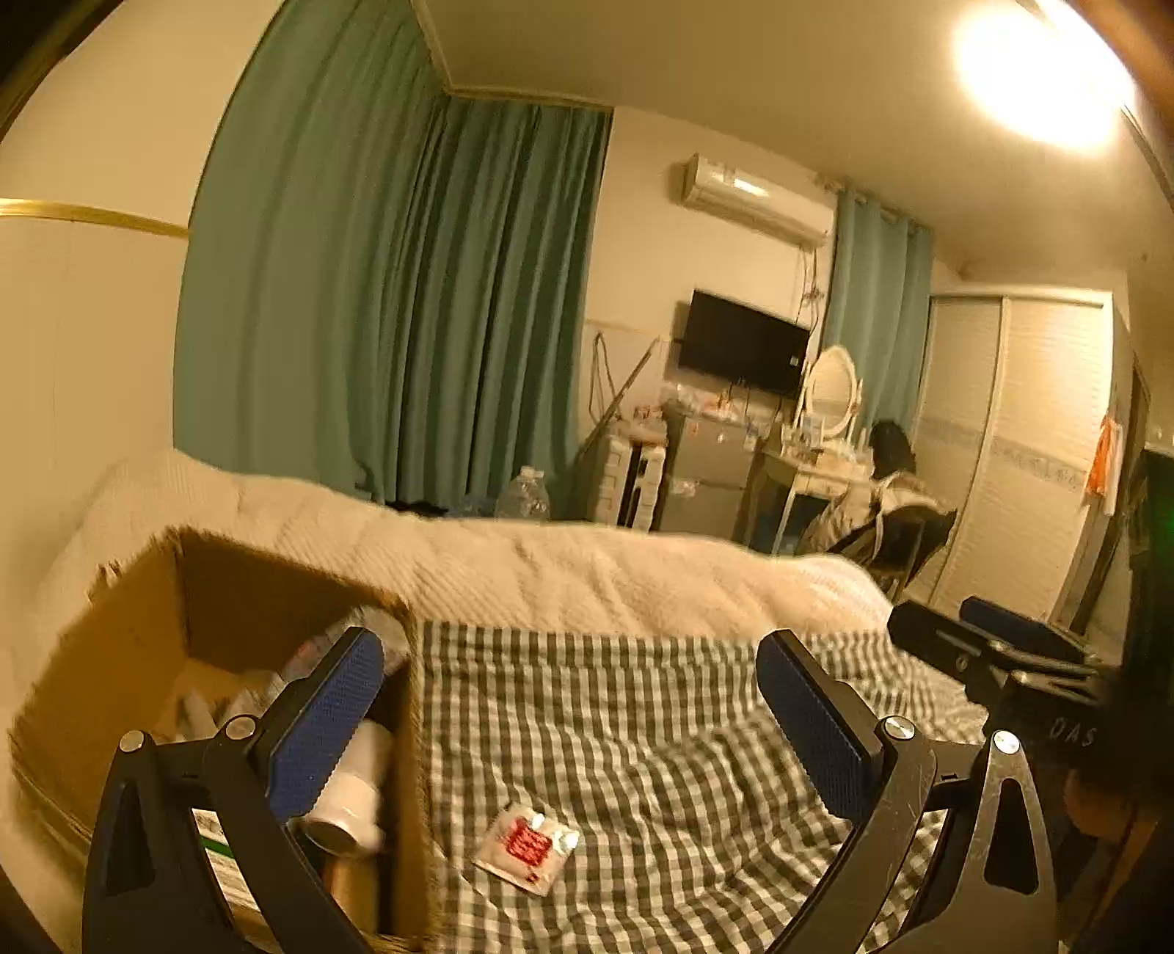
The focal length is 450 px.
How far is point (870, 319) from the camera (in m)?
2.068
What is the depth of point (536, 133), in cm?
179.4
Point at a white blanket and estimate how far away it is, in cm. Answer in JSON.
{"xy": [580, 577], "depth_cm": 55.3}
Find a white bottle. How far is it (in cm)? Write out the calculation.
Pixel: (523, 501)
Edge pixels: (502, 491), (547, 494)
Apparent size = √((547 − 502)² + (494 − 491)²) = 45 px
Actual size ≈ 19.0 cm
Distance = focal length × actual size / apparent size = 450 × 19.0 / 45 = 190.0 cm
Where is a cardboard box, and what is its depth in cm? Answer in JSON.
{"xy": [202, 610], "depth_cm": 28.6}
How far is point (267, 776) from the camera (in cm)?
5.5
